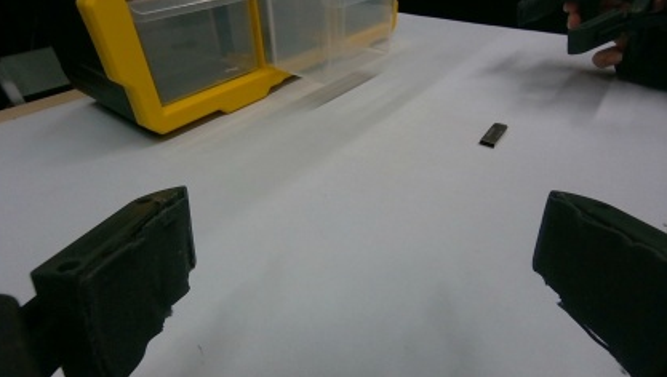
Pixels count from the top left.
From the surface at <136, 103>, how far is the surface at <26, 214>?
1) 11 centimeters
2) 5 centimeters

1

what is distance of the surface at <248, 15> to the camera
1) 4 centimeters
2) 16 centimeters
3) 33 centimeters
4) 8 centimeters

3

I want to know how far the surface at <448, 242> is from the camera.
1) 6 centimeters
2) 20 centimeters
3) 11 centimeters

2

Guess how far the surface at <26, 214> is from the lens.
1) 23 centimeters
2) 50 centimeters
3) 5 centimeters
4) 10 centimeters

1

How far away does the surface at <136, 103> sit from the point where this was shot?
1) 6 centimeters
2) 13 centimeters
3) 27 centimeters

3

